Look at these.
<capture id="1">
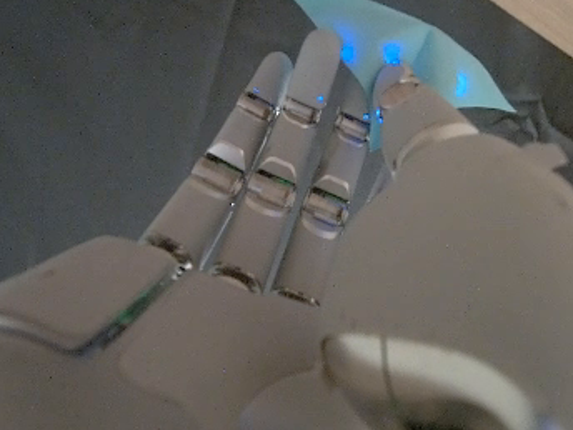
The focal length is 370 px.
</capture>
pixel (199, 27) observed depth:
41.5 cm
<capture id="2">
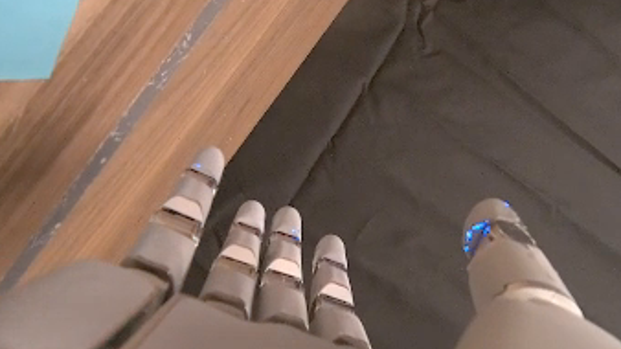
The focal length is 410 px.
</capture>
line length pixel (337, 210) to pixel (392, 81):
15.3 cm
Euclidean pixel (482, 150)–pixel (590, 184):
14.3 cm
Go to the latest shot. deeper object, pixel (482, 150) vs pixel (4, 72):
Pixel (482, 150)
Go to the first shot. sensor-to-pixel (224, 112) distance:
45.1 cm
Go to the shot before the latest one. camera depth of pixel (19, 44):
43.6 cm
